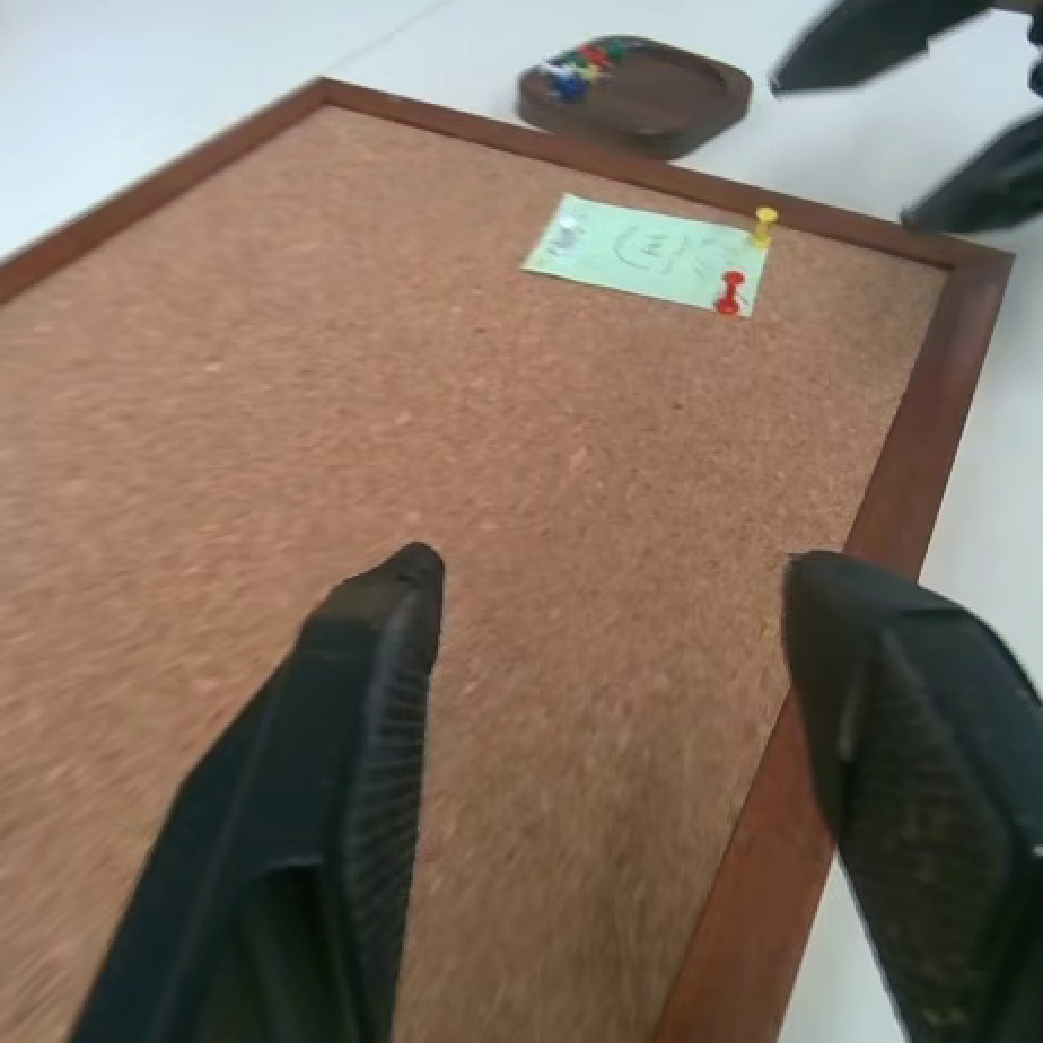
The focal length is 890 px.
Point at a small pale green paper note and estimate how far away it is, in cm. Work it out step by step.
Position in the image: (667, 258)
Edges: (545, 231), (759, 276)
Size in the image = √((759 − 545)² + (276 − 231)²) = 219 px
True size ≈ 7.5 cm
Distance from the camera = focal length × true size / size in the image = 890 × 7.5 / 219 = 30.5 cm
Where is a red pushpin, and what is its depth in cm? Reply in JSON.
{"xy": [728, 303], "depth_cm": 27.8}
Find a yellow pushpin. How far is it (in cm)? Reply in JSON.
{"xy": [768, 217], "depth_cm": 29.7}
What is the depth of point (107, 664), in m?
0.18
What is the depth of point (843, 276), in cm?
29.1
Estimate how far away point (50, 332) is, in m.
0.26
